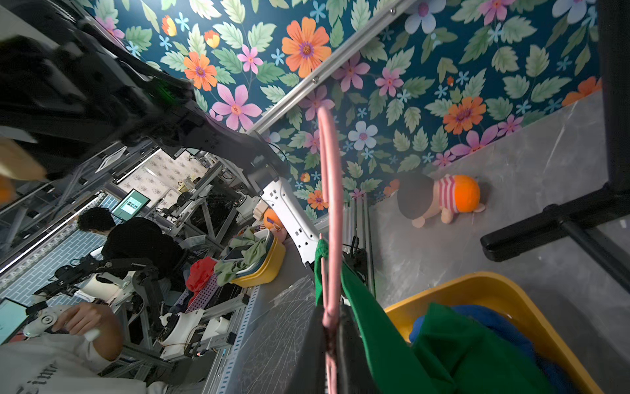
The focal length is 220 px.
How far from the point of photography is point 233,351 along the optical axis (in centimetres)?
69.4

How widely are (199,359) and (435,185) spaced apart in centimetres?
53.8

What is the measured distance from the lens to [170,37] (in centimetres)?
55.6

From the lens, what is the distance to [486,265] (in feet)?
1.353

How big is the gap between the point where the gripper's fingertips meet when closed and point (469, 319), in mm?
305

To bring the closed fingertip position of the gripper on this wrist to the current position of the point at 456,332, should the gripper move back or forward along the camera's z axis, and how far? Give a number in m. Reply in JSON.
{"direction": "forward", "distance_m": 0.196}

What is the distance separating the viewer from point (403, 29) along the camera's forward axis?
19.98 inches

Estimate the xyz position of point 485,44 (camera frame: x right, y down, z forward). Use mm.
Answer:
(371, -319, 510)

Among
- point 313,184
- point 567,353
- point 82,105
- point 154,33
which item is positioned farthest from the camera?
point 313,184

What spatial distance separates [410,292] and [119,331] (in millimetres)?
1136

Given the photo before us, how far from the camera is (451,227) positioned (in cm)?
50.6

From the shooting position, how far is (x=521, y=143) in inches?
20.95

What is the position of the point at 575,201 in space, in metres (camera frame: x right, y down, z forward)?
(0.405, 0.015, 0.357)

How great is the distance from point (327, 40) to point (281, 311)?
2.326 ft

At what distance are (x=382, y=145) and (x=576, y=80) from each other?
473 millimetres

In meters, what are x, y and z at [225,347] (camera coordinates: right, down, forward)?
(-0.037, 0.053, 0.081)

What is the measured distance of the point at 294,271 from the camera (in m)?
0.763

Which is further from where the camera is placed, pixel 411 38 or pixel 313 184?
pixel 313 184

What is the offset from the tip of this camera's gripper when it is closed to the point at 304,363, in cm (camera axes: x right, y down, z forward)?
(-0.7, -0.5, -3.3)

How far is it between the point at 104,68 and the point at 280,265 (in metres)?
0.737

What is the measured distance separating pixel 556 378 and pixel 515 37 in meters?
0.603

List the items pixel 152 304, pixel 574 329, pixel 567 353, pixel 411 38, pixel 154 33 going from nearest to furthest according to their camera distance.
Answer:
pixel 567 353
pixel 574 329
pixel 411 38
pixel 154 33
pixel 152 304

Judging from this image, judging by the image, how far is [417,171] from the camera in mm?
731

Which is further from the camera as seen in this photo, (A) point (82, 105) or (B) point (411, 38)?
(B) point (411, 38)

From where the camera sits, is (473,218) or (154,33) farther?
(154,33)

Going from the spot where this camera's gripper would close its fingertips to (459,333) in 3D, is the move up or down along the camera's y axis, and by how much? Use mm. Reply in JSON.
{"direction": "down", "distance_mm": 123}

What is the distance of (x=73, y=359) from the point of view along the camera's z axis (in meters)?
0.766
